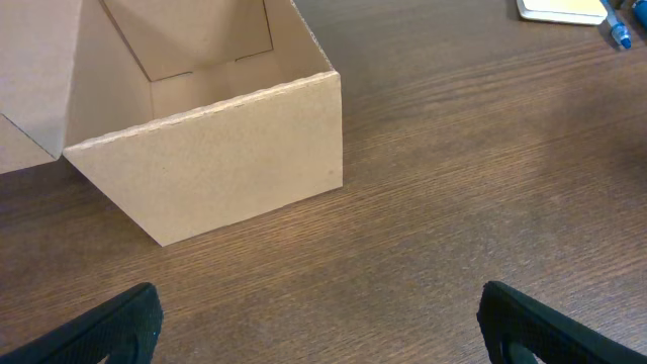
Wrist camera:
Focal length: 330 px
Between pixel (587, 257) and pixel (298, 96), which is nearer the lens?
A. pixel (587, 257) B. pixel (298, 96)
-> B
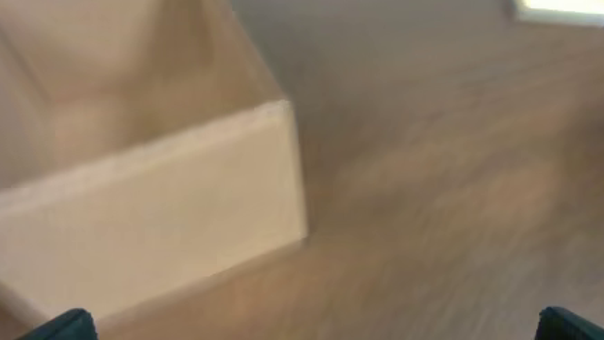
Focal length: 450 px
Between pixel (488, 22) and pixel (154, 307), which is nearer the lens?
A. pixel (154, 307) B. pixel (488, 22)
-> A
